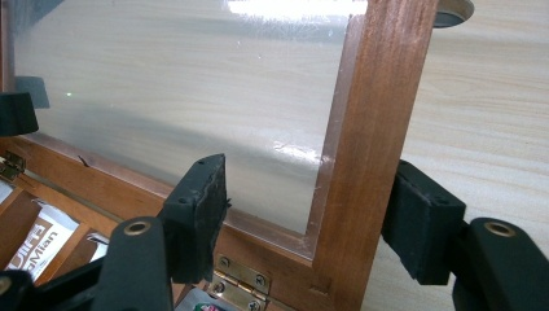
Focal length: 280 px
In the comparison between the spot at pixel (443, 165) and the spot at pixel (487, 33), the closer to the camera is the spot at pixel (443, 165).
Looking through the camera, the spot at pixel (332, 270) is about 7.8 cm away.
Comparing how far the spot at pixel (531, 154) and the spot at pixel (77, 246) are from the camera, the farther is the spot at pixel (531, 154).
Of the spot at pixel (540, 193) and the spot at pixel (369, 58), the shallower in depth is the spot at pixel (369, 58).
